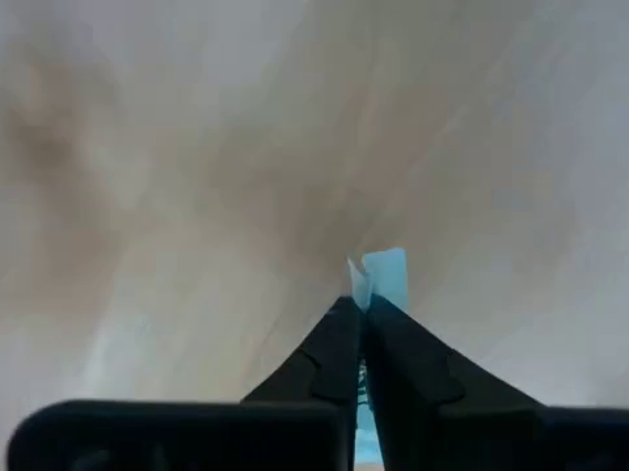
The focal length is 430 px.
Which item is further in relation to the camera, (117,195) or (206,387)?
(206,387)

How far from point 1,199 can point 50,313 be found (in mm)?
37

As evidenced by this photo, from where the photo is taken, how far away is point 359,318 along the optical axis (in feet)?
0.292

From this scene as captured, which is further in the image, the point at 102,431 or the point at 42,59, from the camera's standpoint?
the point at 42,59

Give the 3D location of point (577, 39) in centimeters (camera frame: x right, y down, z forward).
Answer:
(6.3, -4.7, 10.2)

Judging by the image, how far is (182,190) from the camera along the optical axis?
0.115m

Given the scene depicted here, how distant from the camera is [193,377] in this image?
137mm

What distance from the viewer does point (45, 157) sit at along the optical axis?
113mm

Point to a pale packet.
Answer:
[379,279]

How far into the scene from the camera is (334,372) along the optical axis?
6.5 centimetres

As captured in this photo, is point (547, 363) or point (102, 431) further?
point (547, 363)

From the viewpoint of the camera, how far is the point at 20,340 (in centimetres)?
13.3

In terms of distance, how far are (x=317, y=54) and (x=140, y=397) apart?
121 millimetres

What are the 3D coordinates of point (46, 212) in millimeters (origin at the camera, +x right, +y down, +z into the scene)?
(-76, -6, 118)

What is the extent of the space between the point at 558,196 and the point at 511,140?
0.021 m

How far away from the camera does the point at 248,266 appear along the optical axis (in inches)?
4.84

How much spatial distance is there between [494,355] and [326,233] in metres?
0.066

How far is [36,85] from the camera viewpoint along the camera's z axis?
0.350ft
